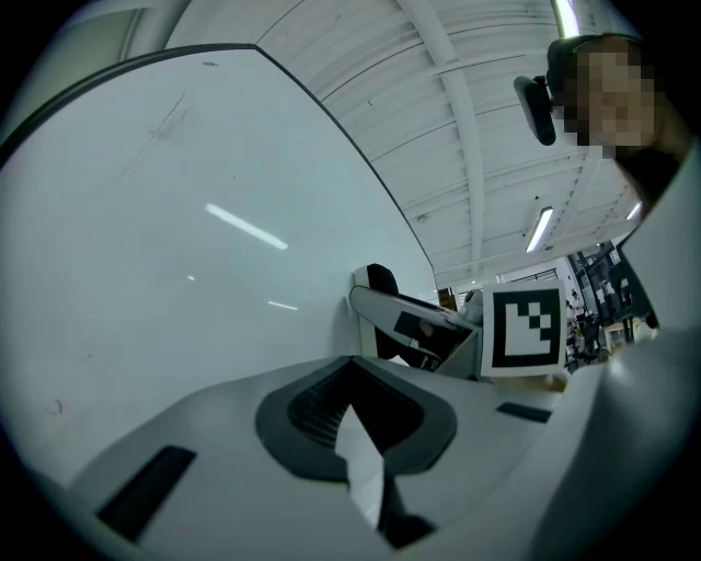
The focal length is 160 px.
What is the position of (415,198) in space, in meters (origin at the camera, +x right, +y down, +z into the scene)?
(0.720, -0.899, 1.674)

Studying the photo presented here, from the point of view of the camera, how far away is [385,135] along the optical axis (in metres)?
1.087

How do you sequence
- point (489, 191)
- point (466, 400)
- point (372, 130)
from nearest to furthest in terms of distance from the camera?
1. point (466, 400)
2. point (372, 130)
3. point (489, 191)

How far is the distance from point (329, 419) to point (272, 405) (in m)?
0.047

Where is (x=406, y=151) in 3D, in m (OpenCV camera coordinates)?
(0.490, -1.124, 1.204)

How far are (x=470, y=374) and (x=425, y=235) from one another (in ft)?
7.987

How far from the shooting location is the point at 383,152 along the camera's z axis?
4.045ft

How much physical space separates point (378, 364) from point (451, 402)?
0.151 feet

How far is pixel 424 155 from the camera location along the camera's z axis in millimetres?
1211

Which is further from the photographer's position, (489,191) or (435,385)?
(489,191)

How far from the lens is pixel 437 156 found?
1203 millimetres

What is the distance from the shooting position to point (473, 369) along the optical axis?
0.093 meters

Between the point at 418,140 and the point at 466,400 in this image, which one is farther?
the point at 418,140

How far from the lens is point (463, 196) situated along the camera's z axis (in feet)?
5.099

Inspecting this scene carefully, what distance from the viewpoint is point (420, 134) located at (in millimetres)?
1045

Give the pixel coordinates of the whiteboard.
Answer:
[165,240]

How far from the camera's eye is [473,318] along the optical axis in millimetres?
108

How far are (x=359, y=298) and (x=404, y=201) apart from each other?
188.1cm
